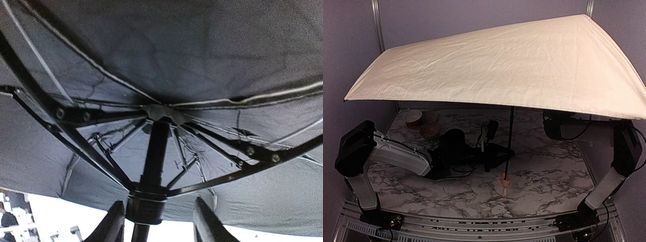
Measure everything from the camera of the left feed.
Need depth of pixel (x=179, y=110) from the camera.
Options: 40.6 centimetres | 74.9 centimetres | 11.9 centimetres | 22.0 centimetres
11.9 centimetres

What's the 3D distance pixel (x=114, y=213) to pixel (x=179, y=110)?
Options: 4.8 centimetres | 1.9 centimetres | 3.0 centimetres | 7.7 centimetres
7.7 centimetres

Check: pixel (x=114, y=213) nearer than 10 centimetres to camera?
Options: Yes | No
Yes

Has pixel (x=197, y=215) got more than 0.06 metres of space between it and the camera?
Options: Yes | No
Yes

